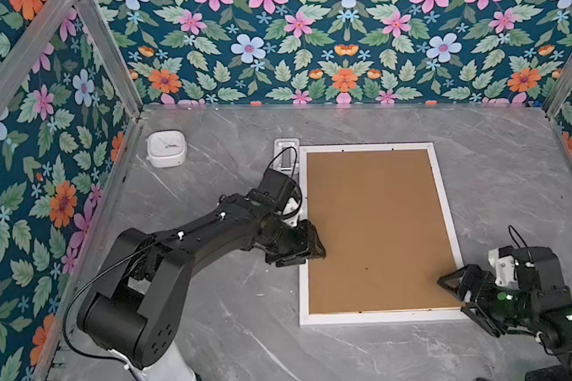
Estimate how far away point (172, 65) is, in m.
1.153
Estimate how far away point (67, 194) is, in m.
0.962
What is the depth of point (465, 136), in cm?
116.1
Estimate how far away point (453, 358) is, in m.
0.816
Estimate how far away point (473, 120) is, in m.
1.206
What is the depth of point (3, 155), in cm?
77.6
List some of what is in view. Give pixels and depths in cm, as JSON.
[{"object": "white round device", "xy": [164, 148], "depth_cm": 108.9}]
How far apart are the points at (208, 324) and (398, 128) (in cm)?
67.5
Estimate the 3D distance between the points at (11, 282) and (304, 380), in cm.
56.3
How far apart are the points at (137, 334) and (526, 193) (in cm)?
90.9
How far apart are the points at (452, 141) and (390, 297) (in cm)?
47.1
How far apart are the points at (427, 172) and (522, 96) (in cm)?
41.5
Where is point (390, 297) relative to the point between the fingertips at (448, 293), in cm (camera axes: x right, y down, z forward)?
-10.8, 1.6, 2.2
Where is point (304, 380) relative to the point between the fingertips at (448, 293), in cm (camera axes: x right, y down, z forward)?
-27.6, 14.5, -3.8
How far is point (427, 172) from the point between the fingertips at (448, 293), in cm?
31.6
